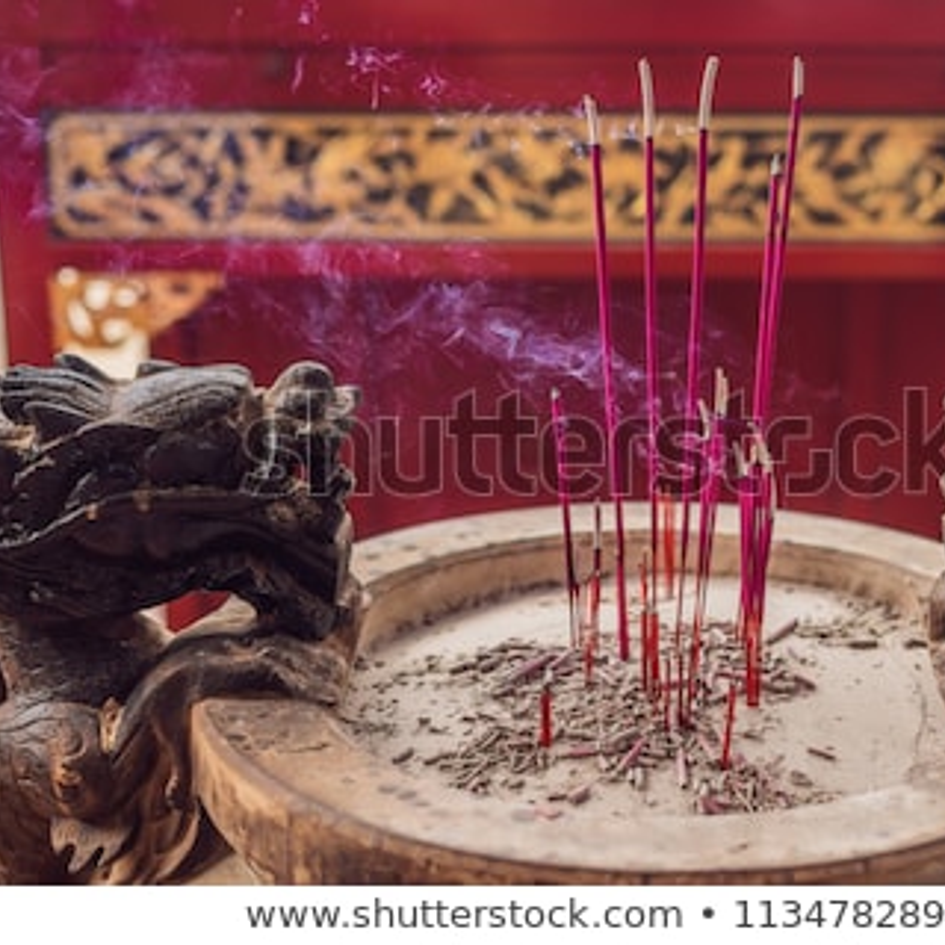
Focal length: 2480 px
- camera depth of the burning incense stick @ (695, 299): 127.6 centimeters
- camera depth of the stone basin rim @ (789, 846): 111.5 centimeters
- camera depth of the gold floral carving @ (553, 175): 209.9 centimeters
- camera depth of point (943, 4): 206.7 centimeters
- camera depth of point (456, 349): 225.7 centimeters
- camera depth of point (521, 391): 223.2 centimeters
